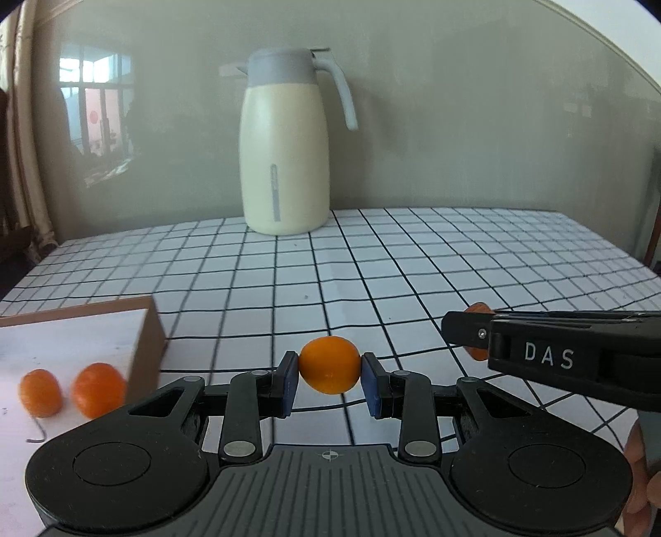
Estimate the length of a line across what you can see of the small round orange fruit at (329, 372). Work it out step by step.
True span ≈ 2.8 cm
Endpoints: (329, 336), (329, 394)
Apparent span = 394 − 336 = 58 px
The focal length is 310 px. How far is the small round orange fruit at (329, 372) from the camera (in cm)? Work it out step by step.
Depth = focal length × true span ÷ apparent span = 310 × 2.8 ÷ 58 = 15.0 cm
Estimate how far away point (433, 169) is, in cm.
54.2
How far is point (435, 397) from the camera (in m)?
0.089
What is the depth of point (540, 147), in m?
0.531
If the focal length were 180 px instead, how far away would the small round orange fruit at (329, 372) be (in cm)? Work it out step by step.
Depth = focal length × true span ÷ apparent span = 180 × 2.8 ÷ 58 = 8.7 cm
